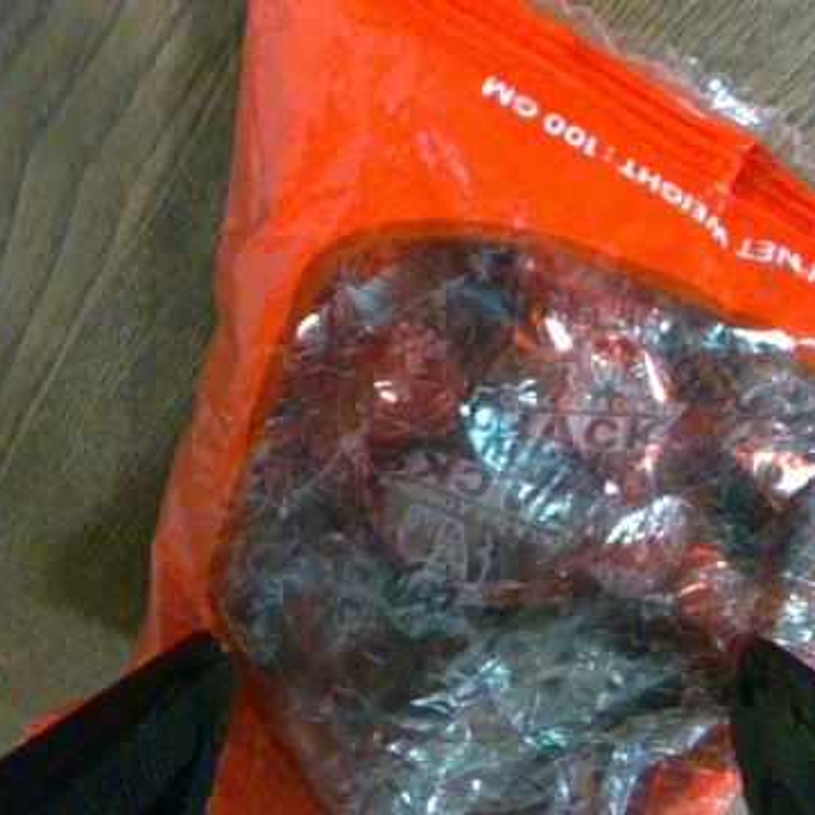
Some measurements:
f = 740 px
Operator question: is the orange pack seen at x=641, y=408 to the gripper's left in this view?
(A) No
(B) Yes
(A) No
